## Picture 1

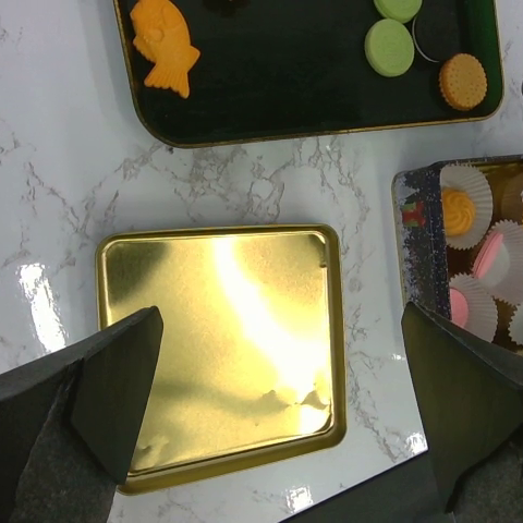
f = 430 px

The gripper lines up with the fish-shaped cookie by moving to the left.
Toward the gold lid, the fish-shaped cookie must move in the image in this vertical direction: down.
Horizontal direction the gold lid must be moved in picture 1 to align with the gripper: right.
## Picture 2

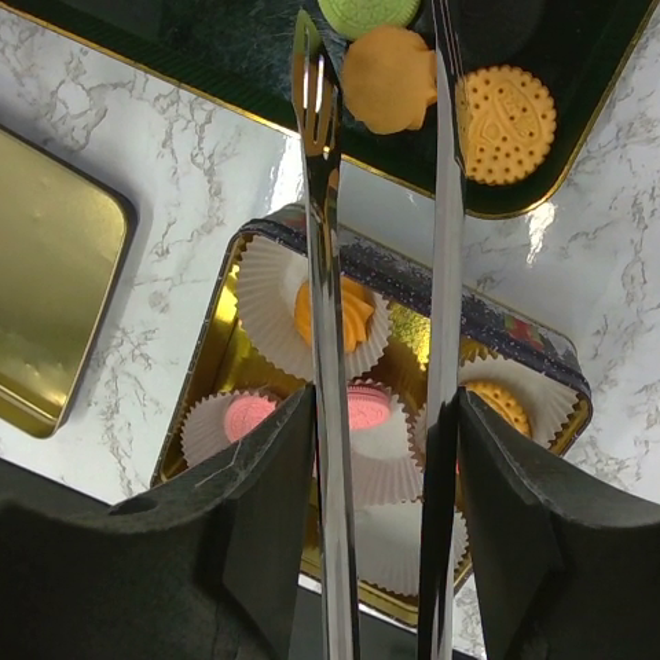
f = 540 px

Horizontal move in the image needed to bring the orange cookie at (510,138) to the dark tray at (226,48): left.
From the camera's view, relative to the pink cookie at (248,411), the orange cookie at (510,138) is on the right.
